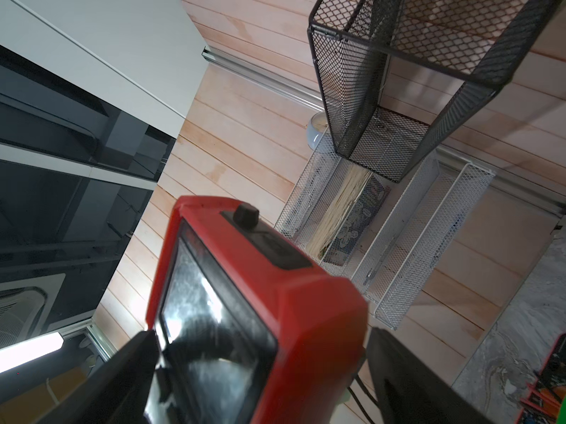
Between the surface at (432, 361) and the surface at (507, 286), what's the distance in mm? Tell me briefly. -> Straight line: 208 millimeters.
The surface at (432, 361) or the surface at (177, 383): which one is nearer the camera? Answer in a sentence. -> I'd say the surface at (177, 383).
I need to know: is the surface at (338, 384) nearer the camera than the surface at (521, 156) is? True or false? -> true
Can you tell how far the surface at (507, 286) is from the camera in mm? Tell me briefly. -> Roughly 509 millimeters.
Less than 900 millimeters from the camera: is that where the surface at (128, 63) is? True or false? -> false
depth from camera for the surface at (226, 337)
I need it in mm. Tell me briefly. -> 67 millimeters from the camera.
